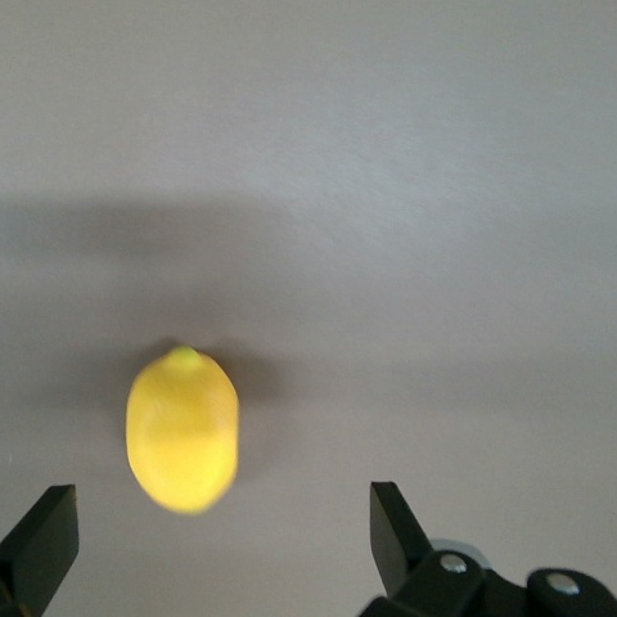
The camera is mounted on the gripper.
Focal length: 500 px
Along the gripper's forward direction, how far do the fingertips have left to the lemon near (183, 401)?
Around 8.5cm to go.

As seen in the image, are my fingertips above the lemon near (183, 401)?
No.

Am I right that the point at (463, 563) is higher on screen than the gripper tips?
No.

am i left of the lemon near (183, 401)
No.

